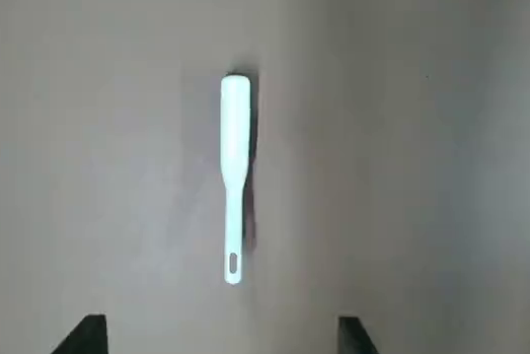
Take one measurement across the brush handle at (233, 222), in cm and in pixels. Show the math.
True span: about 13.0 cm
Opposite edges: (232, 284), (234, 189)
Apparent span = sqrt((234 - 232)^2 + (284 - 189)^2) = 95 px
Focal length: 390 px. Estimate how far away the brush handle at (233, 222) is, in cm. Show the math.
Depth = focal length * true span / apparent span = 390 * 13.0 / 95 = 53.4 cm
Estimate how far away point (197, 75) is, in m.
0.558
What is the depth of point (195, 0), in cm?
53.9
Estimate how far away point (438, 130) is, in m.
0.571
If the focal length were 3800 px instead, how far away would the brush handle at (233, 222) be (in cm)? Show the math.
Depth = focal length * true span / apparent span = 3800 * 13.0 / 95 = 520.0 cm
